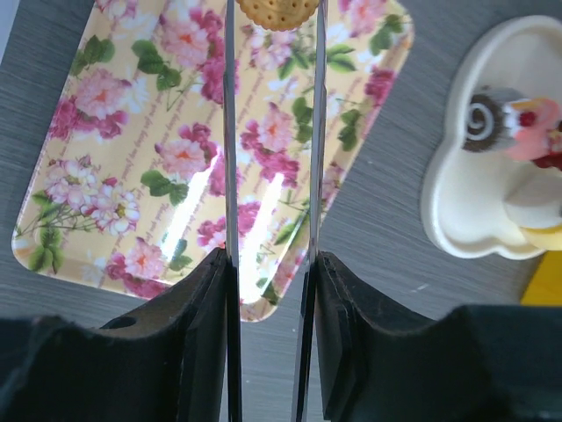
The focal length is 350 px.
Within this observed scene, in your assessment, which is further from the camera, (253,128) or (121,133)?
(253,128)

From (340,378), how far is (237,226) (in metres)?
0.220

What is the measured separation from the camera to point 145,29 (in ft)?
0.741

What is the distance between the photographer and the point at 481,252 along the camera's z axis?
397mm

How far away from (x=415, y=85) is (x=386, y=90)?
47 millimetres

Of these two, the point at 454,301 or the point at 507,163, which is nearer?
the point at 507,163

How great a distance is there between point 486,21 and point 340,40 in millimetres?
157

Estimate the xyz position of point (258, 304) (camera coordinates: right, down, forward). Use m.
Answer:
(-0.022, 0.087, 0.326)

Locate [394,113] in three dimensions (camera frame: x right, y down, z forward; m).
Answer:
(0.104, -0.091, 0.317)

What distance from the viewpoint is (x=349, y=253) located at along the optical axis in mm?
351

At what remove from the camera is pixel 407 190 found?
0.350 m

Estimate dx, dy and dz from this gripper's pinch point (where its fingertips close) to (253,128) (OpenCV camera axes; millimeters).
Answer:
(-19, -84, 122)

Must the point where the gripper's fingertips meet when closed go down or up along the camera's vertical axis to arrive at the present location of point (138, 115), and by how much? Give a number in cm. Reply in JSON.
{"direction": "up", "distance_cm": 8.7}

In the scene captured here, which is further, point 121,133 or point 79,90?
point 121,133

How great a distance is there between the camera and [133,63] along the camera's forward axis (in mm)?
230

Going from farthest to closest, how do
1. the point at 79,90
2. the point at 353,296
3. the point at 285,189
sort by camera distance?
the point at 285,189, the point at 79,90, the point at 353,296

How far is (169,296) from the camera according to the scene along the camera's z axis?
0.292ft

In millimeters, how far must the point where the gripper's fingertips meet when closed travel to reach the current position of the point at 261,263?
169

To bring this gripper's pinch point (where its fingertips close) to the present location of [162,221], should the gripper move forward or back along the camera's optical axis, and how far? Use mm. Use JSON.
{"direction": "forward", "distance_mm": 122}

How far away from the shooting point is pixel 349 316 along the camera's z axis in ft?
0.251

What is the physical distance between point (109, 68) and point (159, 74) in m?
0.032

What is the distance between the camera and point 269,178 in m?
0.290

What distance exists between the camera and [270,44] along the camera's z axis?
255mm

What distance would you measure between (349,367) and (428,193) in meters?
0.313

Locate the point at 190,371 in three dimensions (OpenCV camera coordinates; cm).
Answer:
(-1.8, 3.1, 6.6)

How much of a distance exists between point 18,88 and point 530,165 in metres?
0.483

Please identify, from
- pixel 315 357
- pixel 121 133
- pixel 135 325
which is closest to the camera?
pixel 135 325
